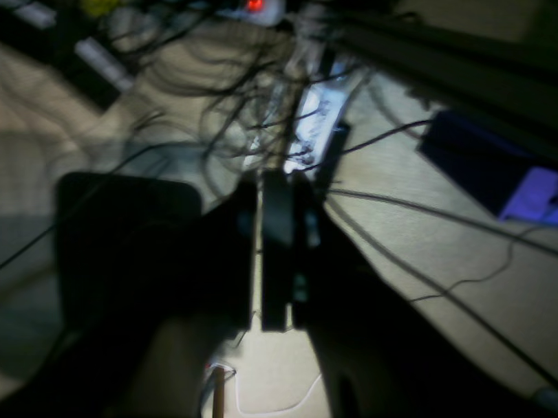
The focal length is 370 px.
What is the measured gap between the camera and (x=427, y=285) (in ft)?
1.986

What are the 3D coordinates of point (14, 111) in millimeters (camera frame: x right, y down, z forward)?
(-255, -94, 356)

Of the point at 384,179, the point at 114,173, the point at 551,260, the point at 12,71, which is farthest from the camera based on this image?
the point at 551,260

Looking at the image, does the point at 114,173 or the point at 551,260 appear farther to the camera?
the point at 551,260

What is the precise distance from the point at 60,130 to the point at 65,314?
0.251 meters

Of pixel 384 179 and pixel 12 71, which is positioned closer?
pixel 12 71

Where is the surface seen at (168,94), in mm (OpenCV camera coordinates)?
(-109, -113, 369)

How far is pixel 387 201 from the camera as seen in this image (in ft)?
1.700

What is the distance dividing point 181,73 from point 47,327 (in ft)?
1.260

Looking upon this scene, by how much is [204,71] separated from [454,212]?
0.392 meters

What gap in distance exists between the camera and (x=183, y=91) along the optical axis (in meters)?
0.370

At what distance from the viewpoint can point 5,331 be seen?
1.588 ft

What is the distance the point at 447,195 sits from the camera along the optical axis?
0.521 m

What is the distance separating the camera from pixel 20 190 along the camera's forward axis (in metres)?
0.395

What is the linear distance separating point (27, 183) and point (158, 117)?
0.526ft

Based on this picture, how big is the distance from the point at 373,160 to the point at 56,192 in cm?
37.3

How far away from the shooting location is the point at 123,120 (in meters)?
0.375

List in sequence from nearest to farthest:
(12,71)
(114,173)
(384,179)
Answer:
(12,71)
(114,173)
(384,179)

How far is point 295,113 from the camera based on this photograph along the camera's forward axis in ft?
1.340

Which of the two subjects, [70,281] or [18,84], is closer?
[18,84]

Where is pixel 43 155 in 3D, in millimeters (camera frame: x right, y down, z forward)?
(-242, -55, 380)

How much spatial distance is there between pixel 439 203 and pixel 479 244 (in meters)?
0.114

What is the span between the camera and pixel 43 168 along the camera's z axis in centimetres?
38.6
